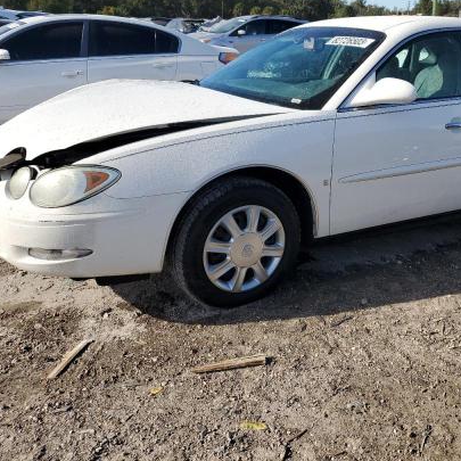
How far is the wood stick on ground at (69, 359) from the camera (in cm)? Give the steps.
Edges: (47, 379), (89, 338)
Physical size: about 27.8 cm
Size in pixels = sqrt((89 - 47)^2 + (379 - 338)^2) = 59 px
Focal length: about 610 px
Distance from the camera = focal length * physical size / size in pixels = 610 * 27.8 / 59 = 287.4 cm
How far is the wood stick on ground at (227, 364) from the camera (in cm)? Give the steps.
Edges: (191, 370), (272, 358)
Physical size: about 38.3 cm
Size in pixels = sqrt((272 - 191)^2 + (370 - 358)^2) = 82 px
Distance from the camera = focal length * physical size / size in pixels = 610 * 38.3 / 82 = 284.9 cm
